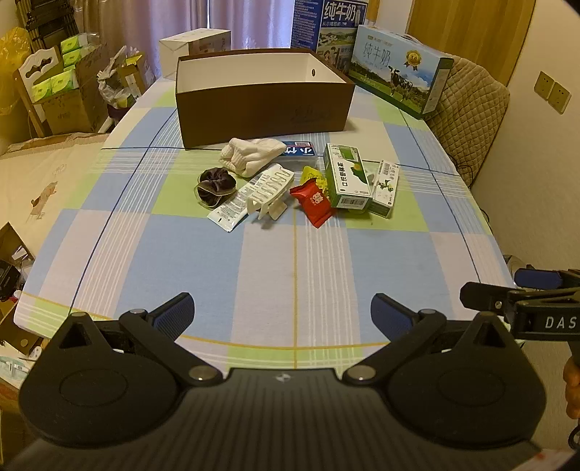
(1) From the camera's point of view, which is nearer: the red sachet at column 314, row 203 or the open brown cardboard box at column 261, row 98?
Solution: Should be the red sachet.
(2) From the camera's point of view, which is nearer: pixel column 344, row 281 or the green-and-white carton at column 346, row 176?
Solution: Should be pixel column 344, row 281.
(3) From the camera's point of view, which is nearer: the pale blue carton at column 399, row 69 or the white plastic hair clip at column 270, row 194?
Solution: Should be the white plastic hair clip.
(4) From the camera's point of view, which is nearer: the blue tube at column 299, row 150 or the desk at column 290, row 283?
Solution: Should be the desk.
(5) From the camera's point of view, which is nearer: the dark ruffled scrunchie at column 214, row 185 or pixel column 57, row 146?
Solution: Should be the dark ruffled scrunchie at column 214, row 185.
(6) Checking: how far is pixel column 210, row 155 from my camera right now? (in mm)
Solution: Roughly 474 mm from the viewpoint.
